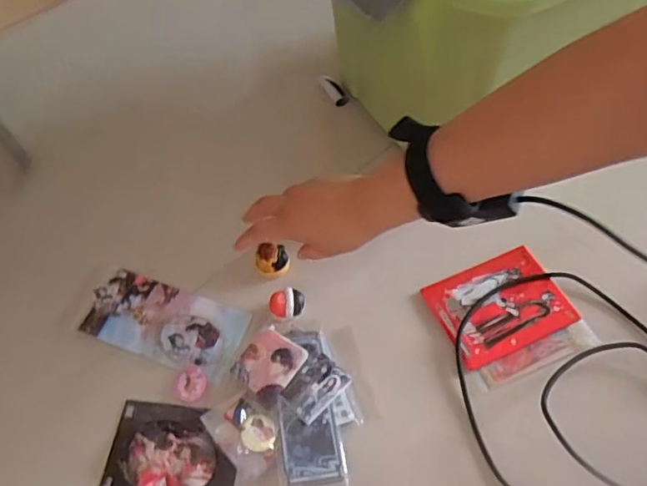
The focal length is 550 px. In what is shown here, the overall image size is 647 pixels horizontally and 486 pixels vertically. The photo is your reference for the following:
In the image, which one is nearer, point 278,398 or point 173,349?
point 278,398

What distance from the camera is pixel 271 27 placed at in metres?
1.14

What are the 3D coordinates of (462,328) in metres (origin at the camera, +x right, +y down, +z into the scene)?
(0.136, 0.084, 0.538)

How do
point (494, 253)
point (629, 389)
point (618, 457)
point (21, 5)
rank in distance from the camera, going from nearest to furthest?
point (618, 457) < point (629, 389) < point (494, 253) < point (21, 5)

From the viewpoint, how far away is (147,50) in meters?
1.08

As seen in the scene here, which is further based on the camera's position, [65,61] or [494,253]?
[65,61]

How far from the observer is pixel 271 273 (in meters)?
0.58

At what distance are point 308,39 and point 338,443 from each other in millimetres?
919

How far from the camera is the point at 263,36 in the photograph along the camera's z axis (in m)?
1.15

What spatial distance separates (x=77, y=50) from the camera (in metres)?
1.00

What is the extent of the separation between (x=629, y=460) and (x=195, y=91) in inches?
39.72

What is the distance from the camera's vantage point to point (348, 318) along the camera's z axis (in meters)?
0.56

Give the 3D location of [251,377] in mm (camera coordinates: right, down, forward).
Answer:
(-67, 124, 506)

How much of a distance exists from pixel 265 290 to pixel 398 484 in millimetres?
227

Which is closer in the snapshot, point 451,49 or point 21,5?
point 451,49

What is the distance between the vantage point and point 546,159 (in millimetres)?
325

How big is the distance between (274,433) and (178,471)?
89 millimetres

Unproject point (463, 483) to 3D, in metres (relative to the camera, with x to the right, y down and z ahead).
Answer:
(0.119, 0.204, 0.466)

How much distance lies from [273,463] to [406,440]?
0.12 metres

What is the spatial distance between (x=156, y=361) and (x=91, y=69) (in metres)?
0.72

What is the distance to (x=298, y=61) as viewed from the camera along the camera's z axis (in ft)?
3.89

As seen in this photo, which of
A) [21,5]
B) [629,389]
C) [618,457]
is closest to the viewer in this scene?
[618,457]

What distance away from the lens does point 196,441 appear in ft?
1.61
